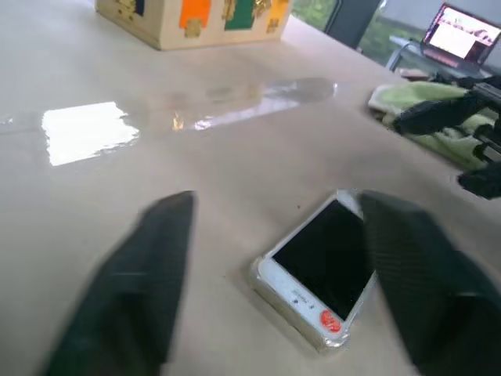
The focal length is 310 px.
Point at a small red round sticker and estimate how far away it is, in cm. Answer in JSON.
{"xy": [333, 325], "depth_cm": 14.7}
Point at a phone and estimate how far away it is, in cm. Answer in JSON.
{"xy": [315, 277], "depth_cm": 16.5}
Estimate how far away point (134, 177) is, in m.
0.19
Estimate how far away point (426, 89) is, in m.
0.38
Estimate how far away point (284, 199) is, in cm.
21.4
